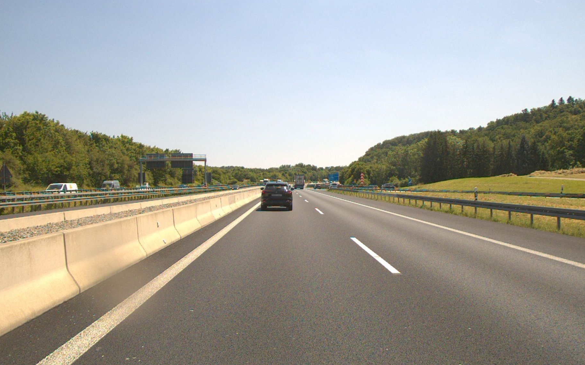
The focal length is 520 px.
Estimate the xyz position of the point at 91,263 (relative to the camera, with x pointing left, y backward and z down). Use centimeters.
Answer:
(303, -789, 116)

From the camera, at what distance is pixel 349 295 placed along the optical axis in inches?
283

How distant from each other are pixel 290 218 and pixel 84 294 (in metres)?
15.9

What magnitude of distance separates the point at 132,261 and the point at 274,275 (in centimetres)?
279

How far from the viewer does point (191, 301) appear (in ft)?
22.1

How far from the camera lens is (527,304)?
6578 millimetres

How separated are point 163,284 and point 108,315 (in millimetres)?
1877

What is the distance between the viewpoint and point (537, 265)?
990 cm

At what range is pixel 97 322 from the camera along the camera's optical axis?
5680mm

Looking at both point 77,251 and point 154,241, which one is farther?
point 154,241

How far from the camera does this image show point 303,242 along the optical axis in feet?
43.9

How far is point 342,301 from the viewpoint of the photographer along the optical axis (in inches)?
266

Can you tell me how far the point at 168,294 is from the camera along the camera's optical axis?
278 inches

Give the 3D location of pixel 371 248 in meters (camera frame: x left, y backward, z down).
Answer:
(-1.86, -12.24, 1.49)

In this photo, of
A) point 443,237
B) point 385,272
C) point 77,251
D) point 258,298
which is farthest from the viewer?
point 443,237

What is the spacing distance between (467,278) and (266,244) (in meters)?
5.69

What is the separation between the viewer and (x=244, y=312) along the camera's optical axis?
6.15 m

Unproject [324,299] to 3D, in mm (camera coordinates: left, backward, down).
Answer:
(-425, -6940, 1483)

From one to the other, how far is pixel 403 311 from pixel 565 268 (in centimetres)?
503

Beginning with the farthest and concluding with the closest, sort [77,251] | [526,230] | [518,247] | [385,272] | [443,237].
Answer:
[526,230]
[443,237]
[518,247]
[385,272]
[77,251]

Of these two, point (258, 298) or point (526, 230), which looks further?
point (526, 230)

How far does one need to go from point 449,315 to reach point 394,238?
8339 mm

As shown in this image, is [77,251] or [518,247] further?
[518,247]
